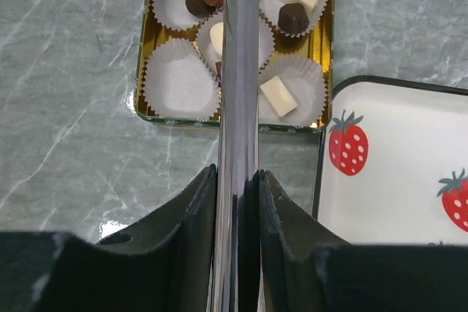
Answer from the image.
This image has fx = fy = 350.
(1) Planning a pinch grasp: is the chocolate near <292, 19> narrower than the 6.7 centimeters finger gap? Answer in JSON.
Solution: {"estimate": true}
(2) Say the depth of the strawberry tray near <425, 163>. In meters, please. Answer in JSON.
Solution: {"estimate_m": 0.348}
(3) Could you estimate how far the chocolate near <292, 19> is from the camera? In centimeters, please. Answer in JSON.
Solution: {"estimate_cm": 33.0}
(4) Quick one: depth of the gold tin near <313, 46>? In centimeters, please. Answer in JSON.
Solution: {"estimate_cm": 33.5}
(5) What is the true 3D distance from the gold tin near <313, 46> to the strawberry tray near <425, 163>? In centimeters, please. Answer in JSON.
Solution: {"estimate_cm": 16.5}
